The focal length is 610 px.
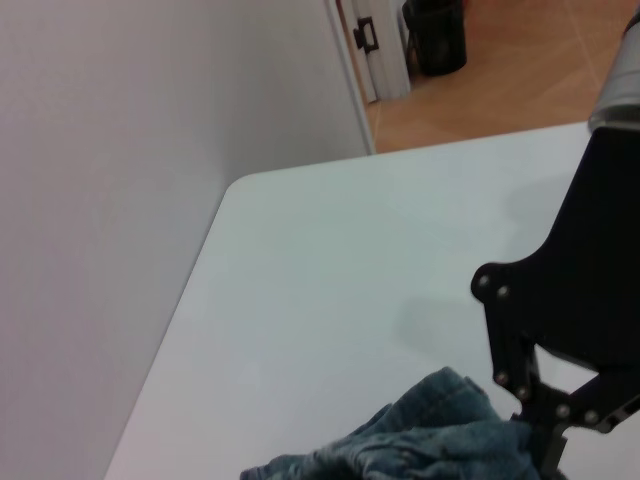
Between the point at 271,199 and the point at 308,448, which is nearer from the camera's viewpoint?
the point at 308,448

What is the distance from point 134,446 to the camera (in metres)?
0.462

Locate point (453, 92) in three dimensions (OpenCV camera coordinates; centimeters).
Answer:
(47.0, -50.5, 205.5)

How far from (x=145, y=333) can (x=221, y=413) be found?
4.15 inches

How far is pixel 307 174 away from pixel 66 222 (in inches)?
11.41

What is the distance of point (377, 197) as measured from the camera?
1.961 feet

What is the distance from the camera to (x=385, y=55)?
210.8cm

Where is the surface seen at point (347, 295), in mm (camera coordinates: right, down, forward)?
(29, 44, 510)

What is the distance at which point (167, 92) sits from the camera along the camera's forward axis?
1.944 ft

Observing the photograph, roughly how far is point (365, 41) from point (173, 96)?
1611 millimetres

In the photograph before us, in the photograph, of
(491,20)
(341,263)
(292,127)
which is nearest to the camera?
(341,263)

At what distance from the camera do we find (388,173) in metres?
0.622

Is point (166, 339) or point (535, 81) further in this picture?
point (535, 81)

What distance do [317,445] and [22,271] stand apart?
22.5 cm

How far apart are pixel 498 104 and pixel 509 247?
1547 millimetres

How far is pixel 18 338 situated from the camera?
1.268 ft

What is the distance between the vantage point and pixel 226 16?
0.747 metres

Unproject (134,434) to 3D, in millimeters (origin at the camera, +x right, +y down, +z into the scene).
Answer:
(-137, 147, 470)

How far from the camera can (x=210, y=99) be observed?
68.1 centimetres

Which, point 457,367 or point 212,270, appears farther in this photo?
point 212,270

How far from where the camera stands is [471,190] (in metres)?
0.563

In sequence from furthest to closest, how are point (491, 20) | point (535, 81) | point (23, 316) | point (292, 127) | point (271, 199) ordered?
point (491, 20), point (535, 81), point (292, 127), point (271, 199), point (23, 316)

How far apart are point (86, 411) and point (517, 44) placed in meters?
2.093
